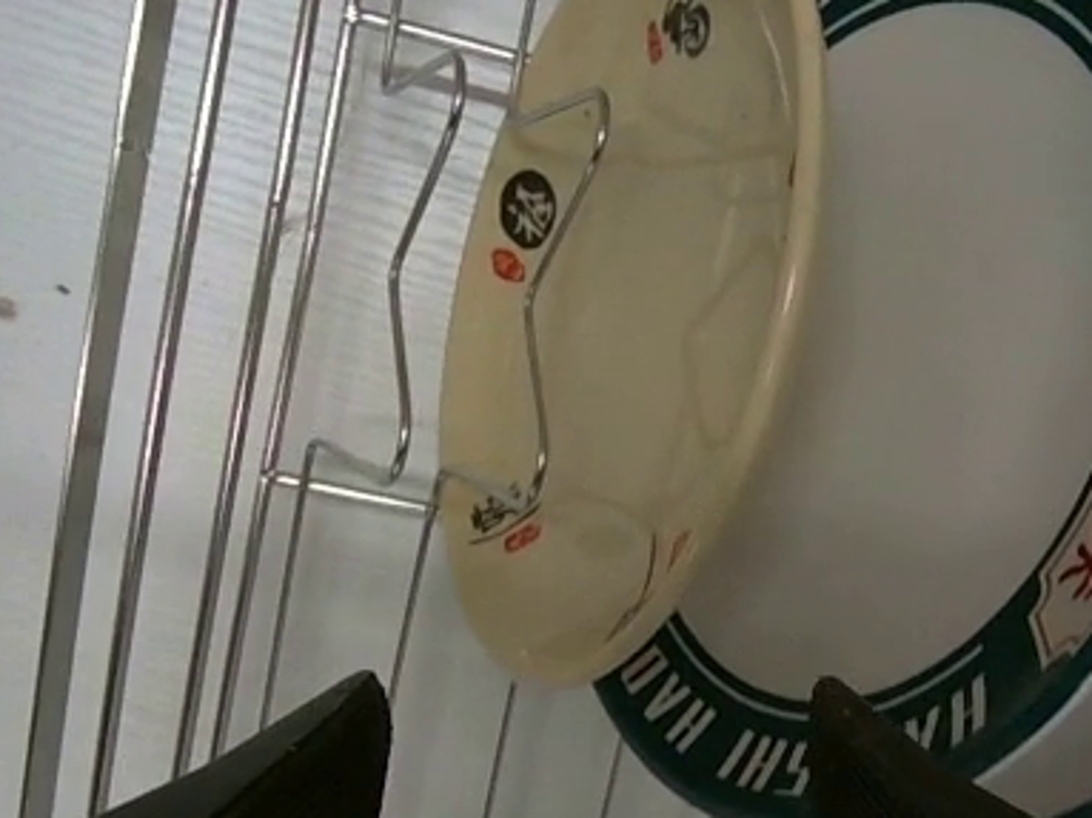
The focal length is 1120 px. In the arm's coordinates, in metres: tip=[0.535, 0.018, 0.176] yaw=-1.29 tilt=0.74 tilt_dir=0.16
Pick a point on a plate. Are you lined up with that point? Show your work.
Plate: at (697, 41)
Spot straight below the gripper: (577, 620)
Gap right in the picture ≈ 0.022 m
Gap up in the picture ≈ 0.105 m
Picture right, in the arm's axes = (cos(yaw), sin(yaw)) = (cos(-1.29), sin(-1.29)) = (0.277, -0.961)
Picture up, in the arm's axes = (-sin(yaw), cos(yaw)) = (0.961, 0.277)
Move = gap right · picture right + gap up · picture up = 0.022 · (0.277, -0.961) + 0.105 · (0.961, 0.277) = (0.107, 0.008) m
Goal = tip + move = (0.535, 0.018) + (0.107, 0.008) = (0.642, 0.026) m
Distance to move = √(0.107² + 0.008²) = 0.107 m
Lined up (within 0.02 m)? 0.107 ≥ 0.02, so no
